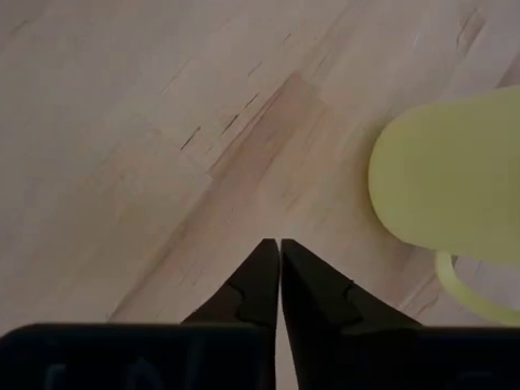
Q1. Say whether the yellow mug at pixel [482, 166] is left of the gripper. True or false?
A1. false

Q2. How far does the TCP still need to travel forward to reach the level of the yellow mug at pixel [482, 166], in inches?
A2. about 1.7 in

